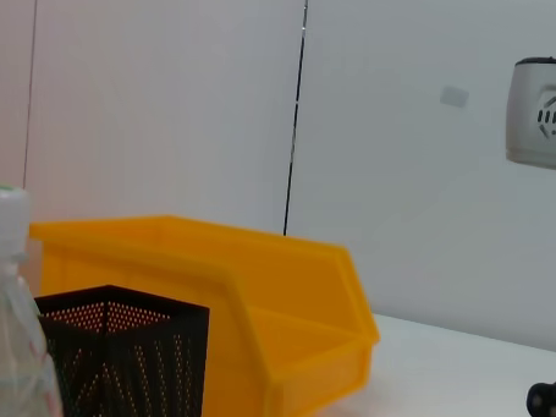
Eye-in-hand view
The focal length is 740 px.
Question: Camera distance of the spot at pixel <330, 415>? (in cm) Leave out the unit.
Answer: 54.4

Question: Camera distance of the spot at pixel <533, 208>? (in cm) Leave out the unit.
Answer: 78.6

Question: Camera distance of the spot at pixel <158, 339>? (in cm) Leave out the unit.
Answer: 34.3

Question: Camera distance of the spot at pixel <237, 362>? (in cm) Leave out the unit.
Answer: 43.6

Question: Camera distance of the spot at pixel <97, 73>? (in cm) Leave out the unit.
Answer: 63.5

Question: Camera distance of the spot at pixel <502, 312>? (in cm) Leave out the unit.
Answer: 80.3

